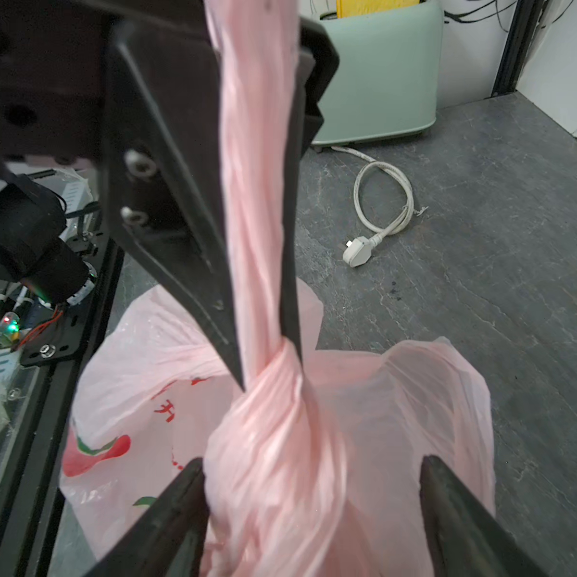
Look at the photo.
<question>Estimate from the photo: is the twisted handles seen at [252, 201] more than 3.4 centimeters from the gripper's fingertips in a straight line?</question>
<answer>yes</answer>
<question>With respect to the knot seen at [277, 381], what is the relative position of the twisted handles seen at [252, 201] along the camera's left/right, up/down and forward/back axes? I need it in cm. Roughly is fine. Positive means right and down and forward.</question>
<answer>(0, -4, 0)</answer>
